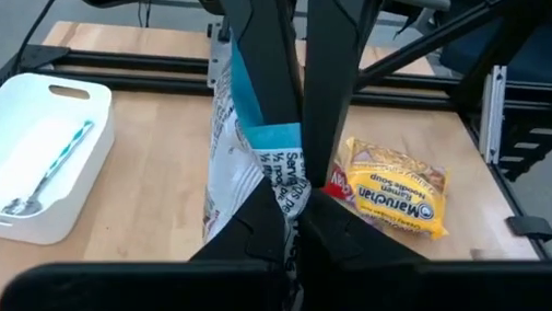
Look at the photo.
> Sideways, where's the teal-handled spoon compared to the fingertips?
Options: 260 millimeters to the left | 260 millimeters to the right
260 millimeters to the left
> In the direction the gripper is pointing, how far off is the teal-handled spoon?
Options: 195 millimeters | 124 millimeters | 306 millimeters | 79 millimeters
306 millimeters
